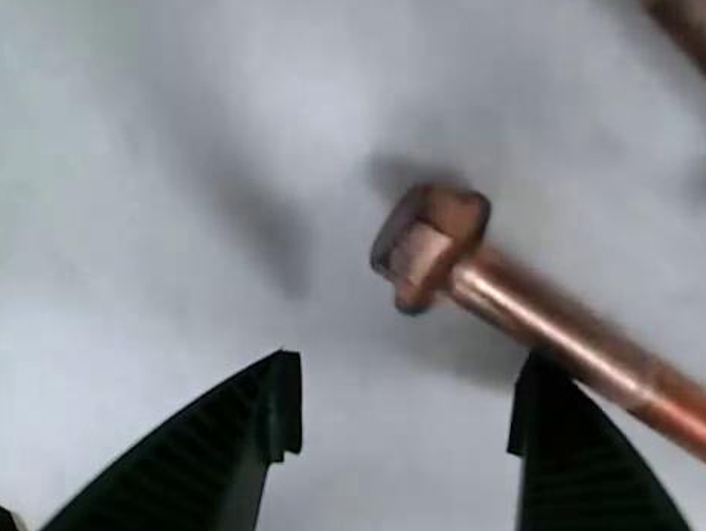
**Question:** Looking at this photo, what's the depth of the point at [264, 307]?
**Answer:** 5.4 inches

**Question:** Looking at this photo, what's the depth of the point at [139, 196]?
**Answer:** 5.1 inches

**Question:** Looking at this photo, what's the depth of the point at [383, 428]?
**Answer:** 5.8 inches

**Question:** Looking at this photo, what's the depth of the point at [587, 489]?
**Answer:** 3.6 inches

